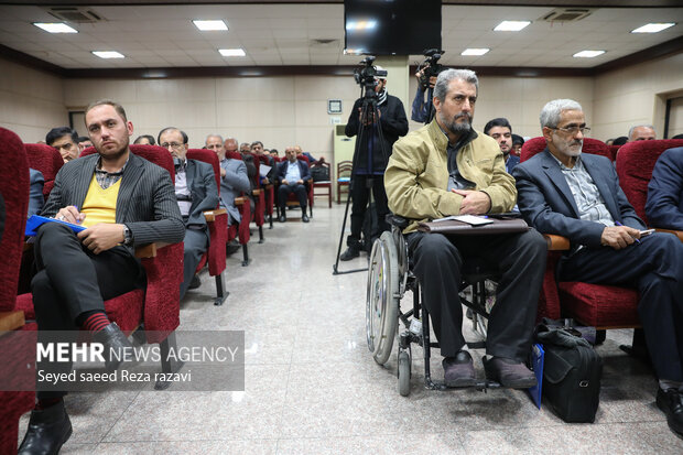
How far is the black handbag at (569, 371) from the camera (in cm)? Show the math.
Opposite edges: (561, 322), (573, 423)
Physical size ≈ 34.3 cm
Size in the image = √((573 − 561)² + (423 − 322)²) = 102 px
Focal length ≈ 400 px
Depth = focal length × physical size ÷ size in the image = 400 × 34.3 ÷ 102 = 134.5 cm
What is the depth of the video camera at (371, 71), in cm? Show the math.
Opposite edges: (353, 75), (387, 72)
Physical size ≈ 22.7 cm
Size in the image = √((387 − 353)² + (75 − 72)²) = 34 px
Depth = focal length × physical size ÷ size in the image = 400 × 22.7 ÷ 34 = 267.1 cm
